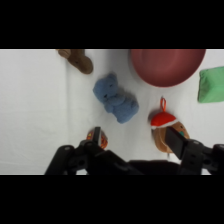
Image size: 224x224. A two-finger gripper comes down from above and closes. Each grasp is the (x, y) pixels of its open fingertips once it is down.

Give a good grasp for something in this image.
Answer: [[102, 111], [126, 91]]

